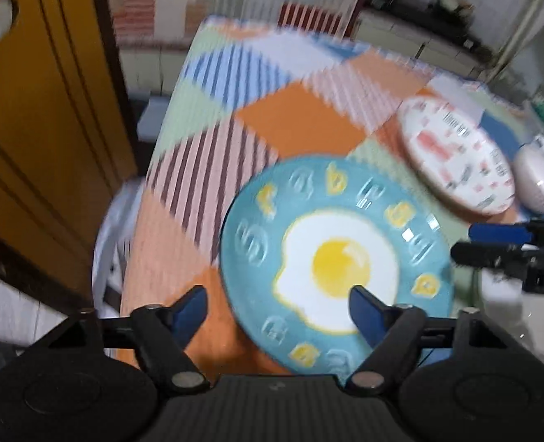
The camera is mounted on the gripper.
the depth at the spot at (130, 329)? I need it in cm. No need to be exact.
9
what's the real distance the spot at (408, 141) to the spot at (121, 199)
I need it in cm. No need to be exact.
50
What is the Euclidean distance between the spot at (130, 329) and the spot at (235, 361)? I need it in cm. No need to be exact.
13
Camera-to-spot at (80, 205) range? I need it in cm. No need to be exact.
41
Determine whether the spot at (220, 322) is located at a distance greater than 40 centimetres from the camera.
No
